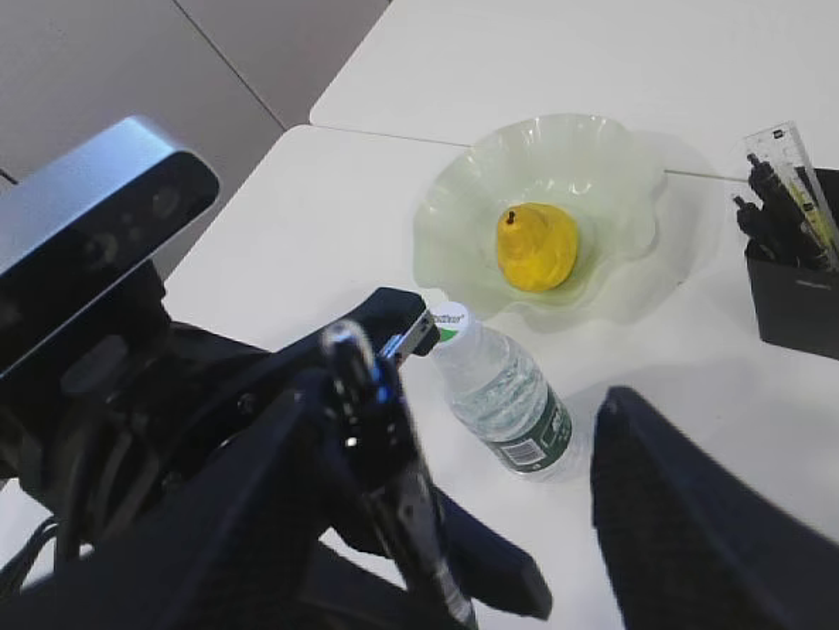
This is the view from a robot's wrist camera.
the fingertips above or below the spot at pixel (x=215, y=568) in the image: Above.
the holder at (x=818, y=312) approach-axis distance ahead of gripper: 268 mm.
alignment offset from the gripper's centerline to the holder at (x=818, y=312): 229 mm right; 129 mm down.
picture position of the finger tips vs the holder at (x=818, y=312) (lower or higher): Lower.
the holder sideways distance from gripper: 229 mm right.
